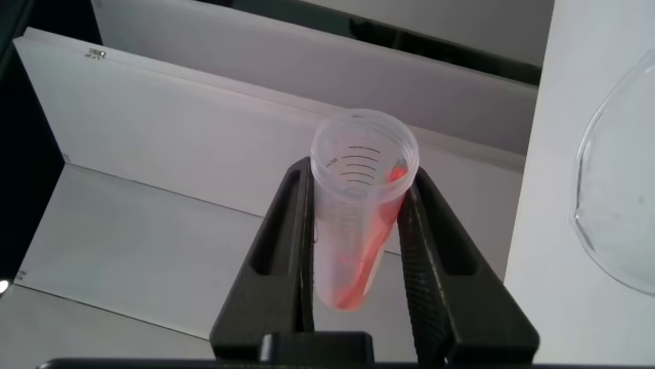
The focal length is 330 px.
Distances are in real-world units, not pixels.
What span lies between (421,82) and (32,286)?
1.33 metres

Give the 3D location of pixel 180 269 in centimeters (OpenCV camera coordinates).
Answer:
(-43.5, 26.4, 101.7)

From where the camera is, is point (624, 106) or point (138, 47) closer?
point (624, 106)

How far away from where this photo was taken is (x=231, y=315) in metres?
0.07

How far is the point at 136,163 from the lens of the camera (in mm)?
1017

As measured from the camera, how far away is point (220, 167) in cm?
96.0

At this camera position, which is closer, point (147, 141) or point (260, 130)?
point (260, 130)

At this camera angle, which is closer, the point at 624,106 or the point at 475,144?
the point at 624,106

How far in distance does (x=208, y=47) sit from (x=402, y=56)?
0.58 m

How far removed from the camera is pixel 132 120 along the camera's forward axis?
0.92 m

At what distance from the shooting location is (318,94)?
1032mm

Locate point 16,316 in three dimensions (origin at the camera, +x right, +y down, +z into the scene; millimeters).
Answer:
(-903, 393, 972)

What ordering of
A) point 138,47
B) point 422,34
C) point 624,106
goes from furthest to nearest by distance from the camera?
point 422,34 → point 138,47 → point 624,106

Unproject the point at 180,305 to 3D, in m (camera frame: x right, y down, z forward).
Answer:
(-0.426, 0.369, 0.994)

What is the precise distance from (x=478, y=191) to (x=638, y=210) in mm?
660

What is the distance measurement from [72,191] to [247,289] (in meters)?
1.27

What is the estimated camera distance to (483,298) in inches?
2.81

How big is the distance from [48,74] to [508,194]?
1236 millimetres

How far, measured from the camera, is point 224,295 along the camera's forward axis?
1.00m

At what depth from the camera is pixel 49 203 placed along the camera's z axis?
1.06 m

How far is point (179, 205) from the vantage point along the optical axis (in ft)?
3.47

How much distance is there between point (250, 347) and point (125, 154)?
1.11 meters

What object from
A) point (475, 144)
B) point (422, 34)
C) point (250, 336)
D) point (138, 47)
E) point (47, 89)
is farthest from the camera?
point (422, 34)
